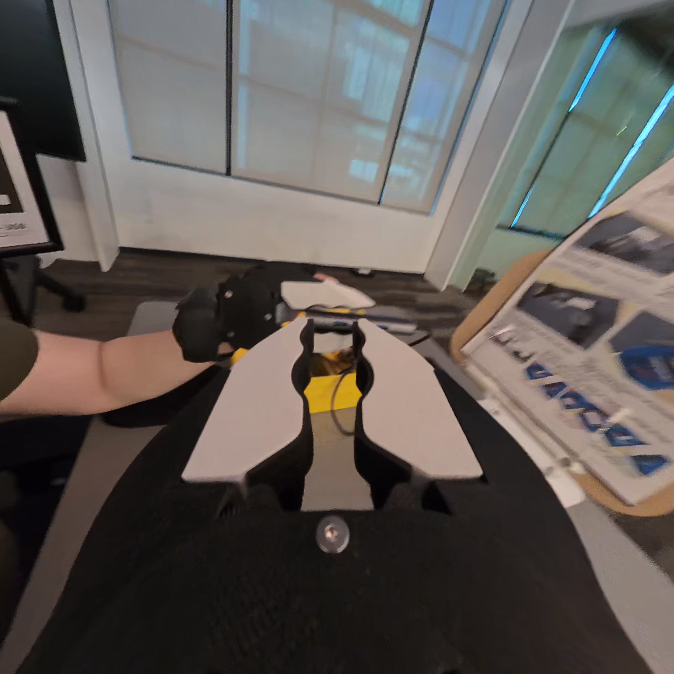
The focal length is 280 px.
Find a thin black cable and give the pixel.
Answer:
[332,404]

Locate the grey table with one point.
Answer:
(328,463)

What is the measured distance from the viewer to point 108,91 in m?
1.930

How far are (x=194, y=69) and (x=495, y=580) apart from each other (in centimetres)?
301.2

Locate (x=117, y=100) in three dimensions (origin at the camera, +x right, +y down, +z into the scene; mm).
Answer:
(-1531, -1643, 1969)

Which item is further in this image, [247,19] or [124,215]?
[124,215]

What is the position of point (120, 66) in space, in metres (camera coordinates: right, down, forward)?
(-1.474, -1.837, 1.923)

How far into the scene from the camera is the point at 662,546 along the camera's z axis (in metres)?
1.231

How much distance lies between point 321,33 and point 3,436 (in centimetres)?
307.5

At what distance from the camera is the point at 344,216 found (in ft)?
9.789

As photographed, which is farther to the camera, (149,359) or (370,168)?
(370,168)

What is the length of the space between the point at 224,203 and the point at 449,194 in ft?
8.045

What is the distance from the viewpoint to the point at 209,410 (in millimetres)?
80

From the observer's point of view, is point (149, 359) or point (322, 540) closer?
point (322, 540)

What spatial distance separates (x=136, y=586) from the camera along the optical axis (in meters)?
0.044

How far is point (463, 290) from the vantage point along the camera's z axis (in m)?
3.675

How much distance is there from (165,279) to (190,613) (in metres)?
2.638

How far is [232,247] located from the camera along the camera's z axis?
2.768 meters

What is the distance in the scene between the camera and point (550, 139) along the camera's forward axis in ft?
11.113
